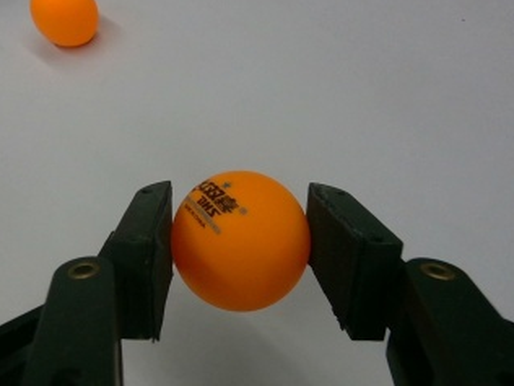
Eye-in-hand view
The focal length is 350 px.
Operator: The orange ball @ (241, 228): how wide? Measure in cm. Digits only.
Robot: 3.2
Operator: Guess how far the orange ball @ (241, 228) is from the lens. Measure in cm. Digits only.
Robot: 7.1
